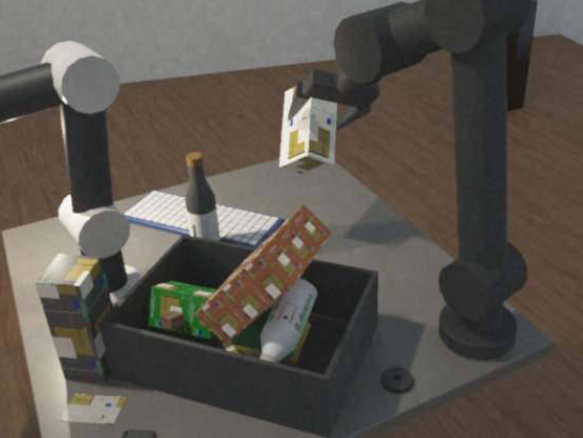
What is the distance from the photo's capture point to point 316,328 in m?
1.182

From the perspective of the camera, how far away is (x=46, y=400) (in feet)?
3.548

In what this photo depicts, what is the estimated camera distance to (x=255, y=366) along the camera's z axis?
961 millimetres

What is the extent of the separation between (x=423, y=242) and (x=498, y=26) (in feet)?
2.026

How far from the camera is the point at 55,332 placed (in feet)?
3.475

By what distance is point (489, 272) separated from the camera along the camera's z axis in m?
1.027

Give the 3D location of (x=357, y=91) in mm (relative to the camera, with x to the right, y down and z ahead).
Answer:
(114, -219, 1123)

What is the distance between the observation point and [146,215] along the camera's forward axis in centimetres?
151.4

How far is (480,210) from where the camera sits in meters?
0.987

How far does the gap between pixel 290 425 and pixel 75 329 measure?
0.364 meters

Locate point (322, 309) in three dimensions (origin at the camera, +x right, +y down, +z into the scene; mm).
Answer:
(58, 164, 1203)

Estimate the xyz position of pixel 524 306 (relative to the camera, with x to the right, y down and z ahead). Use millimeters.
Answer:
(803, 301, 2244)

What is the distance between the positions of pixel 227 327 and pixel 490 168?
0.458 meters

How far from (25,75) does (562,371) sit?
1.702 m

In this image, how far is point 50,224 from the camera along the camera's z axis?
1.534 metres

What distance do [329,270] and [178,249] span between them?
0.941ft

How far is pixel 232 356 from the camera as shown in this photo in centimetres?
96.9
